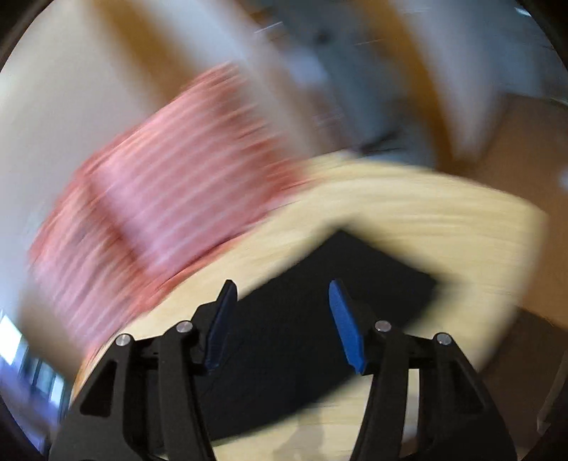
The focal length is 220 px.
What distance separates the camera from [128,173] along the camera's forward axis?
388 mm

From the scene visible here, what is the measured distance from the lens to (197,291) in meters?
0.36

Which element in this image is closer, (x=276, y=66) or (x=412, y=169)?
(x=412, y=169)

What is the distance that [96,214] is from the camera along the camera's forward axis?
1.390ft

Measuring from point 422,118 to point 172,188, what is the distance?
137.7cm

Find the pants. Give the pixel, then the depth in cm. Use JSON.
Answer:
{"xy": [320, 312], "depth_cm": 19.7}

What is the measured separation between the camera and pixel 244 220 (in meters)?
0.44

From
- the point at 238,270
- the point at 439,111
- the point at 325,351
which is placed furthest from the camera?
the point at 439,111

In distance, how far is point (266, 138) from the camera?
47.8 centimetres

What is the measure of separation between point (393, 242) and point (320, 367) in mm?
142

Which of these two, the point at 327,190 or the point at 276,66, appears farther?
the point at 276,66

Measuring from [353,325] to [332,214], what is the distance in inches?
9.66

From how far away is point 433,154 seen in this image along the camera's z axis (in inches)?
43.91

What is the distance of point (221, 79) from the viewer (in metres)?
0.45

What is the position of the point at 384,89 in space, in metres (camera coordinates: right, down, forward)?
(0.621, -0.879, 1.014)

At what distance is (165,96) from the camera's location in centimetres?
45.3

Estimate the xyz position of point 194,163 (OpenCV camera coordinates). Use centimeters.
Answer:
(-17.9, -14.1, 39.8)

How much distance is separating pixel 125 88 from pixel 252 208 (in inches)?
21.40
